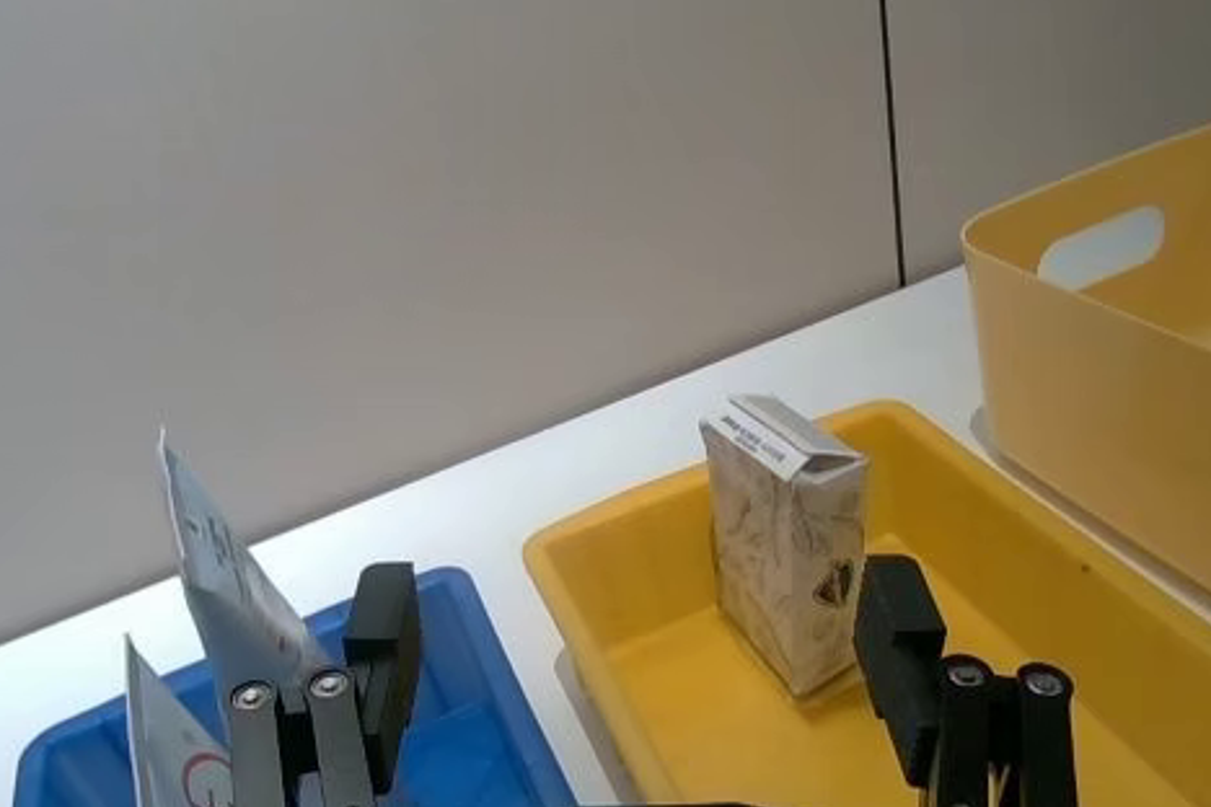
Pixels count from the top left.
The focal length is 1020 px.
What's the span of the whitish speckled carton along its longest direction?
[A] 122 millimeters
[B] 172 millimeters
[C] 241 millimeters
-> [A]
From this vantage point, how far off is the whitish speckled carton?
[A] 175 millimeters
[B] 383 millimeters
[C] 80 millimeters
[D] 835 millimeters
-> [B]
